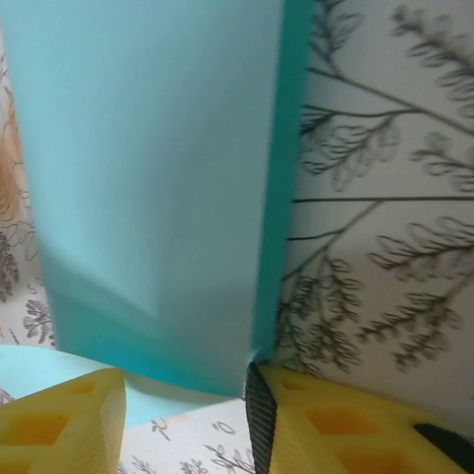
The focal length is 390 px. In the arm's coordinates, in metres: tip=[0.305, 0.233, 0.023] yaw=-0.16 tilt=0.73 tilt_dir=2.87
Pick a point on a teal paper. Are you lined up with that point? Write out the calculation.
Teal paper: at (146, 106)
Where the gripper would land if lowered straight down: (209, 365)
Error right in the picture: about -0.018 m
Error up in the picture: about 0.063 m
Picture right, in the arm's axes = (cos(yaw), sin(yaw)) = (cos(-0.16), sin(-0.16)) = (0.987, -0.159)
Picture up, in the arm's axes = (-sin(yaw), cos(yaw)) = (0.159, 0.987)
Move = error right * picture right + error up * picture up = -0.018 * (0.987, -0.159) + 0.063 * (0.159, 0.987) = (-0.008, 0.065) m
Goal = tip + move = (0.305, 0.233) + (-0.008, 0.065) = (0.297, 0.298) m
Distance to move = sqrt((-0.008)^2 + 0.065^2) = 0.065 m
Lined up (within 0.02 m)? 0.065 >= 0.02, so no
